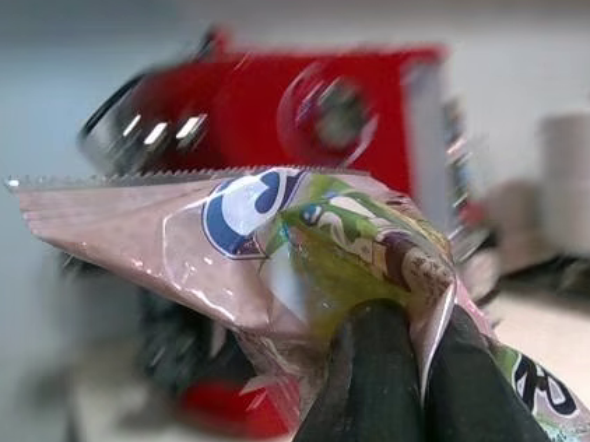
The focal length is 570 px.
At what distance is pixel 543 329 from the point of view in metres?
0.510

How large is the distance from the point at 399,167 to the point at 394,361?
378 millimetres

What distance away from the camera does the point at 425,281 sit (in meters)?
0.081

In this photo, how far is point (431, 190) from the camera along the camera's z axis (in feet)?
1.520

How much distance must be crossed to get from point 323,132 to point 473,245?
10.29 inches

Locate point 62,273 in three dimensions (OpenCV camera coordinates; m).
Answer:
(-0.200, 0.047, 0.513)

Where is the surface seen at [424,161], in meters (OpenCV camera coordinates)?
(0.105, -0.047, 0.455)

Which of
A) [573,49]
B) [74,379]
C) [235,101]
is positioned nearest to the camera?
[235,101]

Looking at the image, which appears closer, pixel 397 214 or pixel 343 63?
pixel 397 214

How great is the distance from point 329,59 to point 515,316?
33.1cm

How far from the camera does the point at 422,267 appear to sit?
8.1 cm

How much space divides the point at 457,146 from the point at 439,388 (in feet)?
1.938

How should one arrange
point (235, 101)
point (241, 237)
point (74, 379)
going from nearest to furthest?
point (241, 237) < point (235, 101) < point (74, 379)

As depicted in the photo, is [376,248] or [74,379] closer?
[376,248]

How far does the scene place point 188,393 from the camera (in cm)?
40.5

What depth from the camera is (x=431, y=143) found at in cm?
46.0

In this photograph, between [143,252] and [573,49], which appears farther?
[573,49]

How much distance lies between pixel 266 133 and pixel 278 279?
0.277 m

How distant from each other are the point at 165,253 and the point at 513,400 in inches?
2.80

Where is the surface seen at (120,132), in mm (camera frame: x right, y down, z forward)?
(-121, -61, 420)

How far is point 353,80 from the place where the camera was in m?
0.401

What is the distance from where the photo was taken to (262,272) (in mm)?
111

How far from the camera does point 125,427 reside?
0.428m
